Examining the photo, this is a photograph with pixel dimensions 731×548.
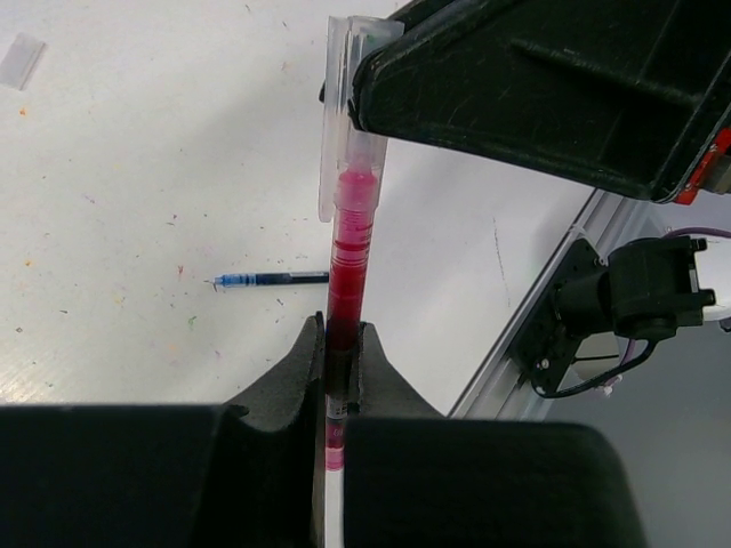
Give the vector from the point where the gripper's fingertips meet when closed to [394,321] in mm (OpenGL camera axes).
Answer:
(34, -23, -260)

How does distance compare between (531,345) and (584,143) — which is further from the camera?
(531,345)

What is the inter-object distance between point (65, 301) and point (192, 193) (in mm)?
118

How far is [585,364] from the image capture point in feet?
1.627

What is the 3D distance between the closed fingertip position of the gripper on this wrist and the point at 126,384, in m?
0.222

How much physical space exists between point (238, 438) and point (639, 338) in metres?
0.451

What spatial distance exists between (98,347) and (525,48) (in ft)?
1.014

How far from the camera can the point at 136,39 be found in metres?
0.359

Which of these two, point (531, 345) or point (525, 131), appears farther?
point (531, 345)

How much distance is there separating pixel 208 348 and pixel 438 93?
287 millimetres

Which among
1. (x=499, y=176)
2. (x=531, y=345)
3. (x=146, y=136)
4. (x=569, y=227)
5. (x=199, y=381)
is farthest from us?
(x=569, y=227)

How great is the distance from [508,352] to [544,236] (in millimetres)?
160

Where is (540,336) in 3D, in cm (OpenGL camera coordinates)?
(18.7, -6.3, -47.0)

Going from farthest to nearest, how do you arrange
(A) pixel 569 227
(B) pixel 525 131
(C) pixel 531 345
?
(A) pixel 569 227 > (C) pixel 531 345 > (B) pixel 525 131

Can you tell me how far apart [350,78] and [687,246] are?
399 millimetres

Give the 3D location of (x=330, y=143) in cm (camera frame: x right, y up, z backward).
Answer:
(-0.7, 3.0, -10.0)

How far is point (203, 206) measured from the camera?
13.86 inches

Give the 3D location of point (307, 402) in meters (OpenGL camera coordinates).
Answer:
(-0.010, -0.023, -0.083)

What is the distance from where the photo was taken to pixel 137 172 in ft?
1.099

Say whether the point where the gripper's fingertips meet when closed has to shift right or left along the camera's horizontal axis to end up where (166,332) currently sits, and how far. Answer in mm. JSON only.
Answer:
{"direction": "left", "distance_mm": 135}

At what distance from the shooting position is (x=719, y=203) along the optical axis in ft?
2.023

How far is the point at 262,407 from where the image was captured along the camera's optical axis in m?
0.078

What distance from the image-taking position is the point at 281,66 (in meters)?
0.417

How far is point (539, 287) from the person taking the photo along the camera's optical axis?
503 millimetres

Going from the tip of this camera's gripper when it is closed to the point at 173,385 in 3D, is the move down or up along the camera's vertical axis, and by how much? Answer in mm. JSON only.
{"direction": "down", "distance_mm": 58}

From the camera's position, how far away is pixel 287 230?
381 mm
